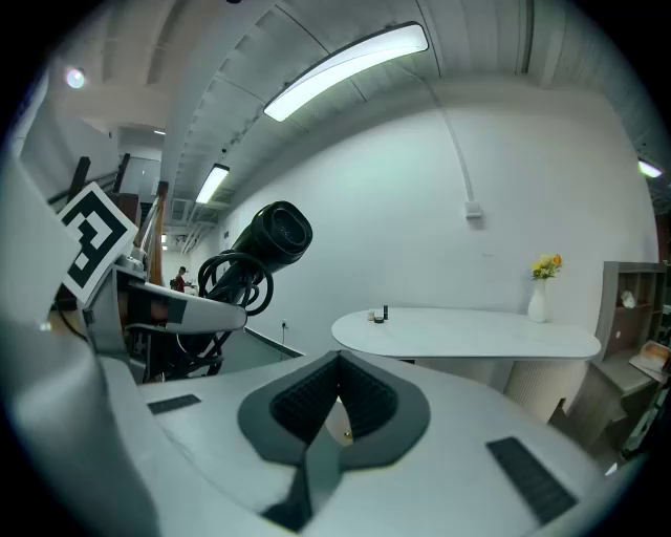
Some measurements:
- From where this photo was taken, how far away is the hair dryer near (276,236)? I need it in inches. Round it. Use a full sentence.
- The hair dryer near (276,236) sits 6in from the camera.
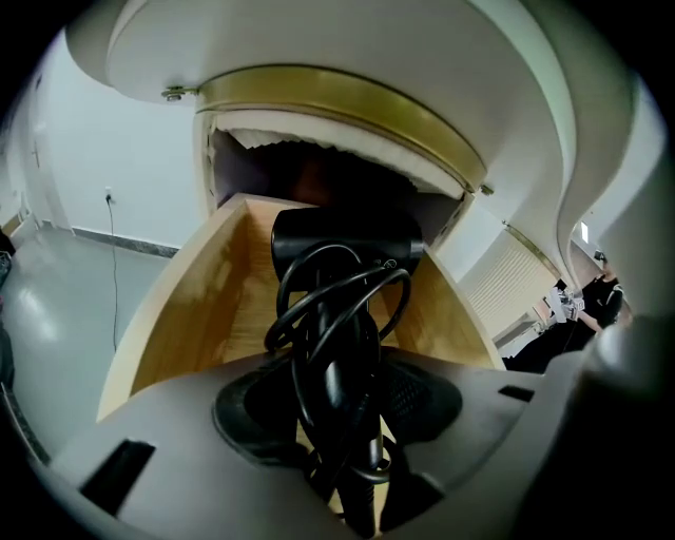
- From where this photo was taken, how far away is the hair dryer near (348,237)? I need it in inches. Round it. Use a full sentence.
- The hair dryer near (348,237) sits 5in from the camera.
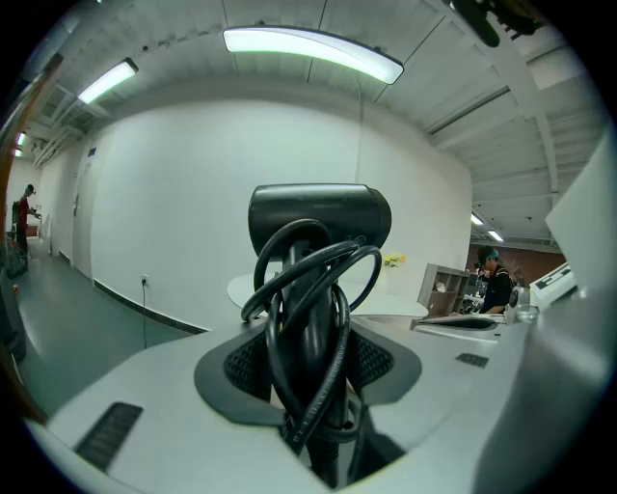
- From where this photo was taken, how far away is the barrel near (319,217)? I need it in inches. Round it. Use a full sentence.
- The barrel near (319,217) sits 5in from the camera.
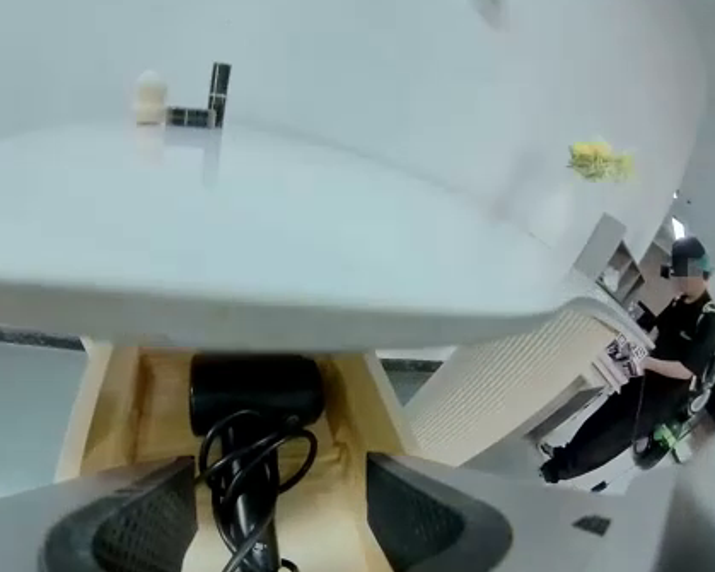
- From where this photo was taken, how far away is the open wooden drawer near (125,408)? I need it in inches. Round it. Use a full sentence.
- The open wooden drawer near (125,408) sits 5in from the camera.
